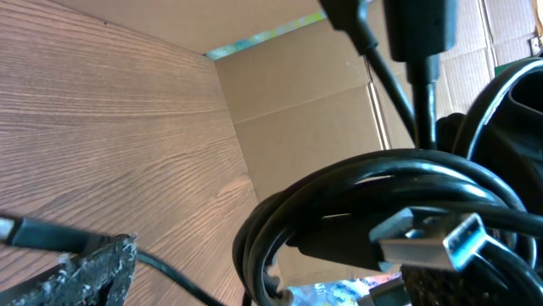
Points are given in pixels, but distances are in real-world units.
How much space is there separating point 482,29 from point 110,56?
2.877 ft

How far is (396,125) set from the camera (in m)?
0.802

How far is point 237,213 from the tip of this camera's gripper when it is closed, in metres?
0.680

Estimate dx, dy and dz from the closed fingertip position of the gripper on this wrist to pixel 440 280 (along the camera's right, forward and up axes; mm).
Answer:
(48, -20, -1)

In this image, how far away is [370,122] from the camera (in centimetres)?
81.5

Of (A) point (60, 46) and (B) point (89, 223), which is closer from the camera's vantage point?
(B) point (89, 223)

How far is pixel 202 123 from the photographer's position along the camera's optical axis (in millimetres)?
699

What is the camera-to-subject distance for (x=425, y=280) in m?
0.082

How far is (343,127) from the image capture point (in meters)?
0.834

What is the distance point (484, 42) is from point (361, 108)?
34.9 cm

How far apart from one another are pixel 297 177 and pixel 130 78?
0.563 m

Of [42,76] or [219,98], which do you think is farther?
[219,98]

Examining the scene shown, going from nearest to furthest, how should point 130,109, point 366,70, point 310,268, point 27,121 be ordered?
point 27,121
point 130,109
point 366,70
point 310,268

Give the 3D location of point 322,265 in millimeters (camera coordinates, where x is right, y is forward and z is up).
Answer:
(171, 930, -379)

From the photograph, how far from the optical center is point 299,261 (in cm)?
94.6

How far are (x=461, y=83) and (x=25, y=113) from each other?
0.922 metres

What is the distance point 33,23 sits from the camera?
0.344m

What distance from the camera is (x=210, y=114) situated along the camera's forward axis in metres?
0.761

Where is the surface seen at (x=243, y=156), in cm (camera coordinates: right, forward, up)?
(-9.4, 91.8, -1.1)

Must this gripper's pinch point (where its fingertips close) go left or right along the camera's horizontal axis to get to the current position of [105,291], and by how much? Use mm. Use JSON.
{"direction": "left", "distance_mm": 49}

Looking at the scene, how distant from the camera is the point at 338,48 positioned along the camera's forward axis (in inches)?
31.41

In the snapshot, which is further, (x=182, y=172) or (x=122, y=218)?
(x=182, y=172)

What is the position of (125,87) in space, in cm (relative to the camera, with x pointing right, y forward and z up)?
(-25.2, 46.8, 11.2)

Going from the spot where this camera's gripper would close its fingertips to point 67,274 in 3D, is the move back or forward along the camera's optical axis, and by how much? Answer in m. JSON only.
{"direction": "back", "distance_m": 0.030}

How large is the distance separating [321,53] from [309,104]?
152 mm

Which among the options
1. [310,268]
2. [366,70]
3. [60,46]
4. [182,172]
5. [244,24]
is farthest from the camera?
[310,268]

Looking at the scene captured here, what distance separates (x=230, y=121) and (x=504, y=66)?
77.5 centimetres
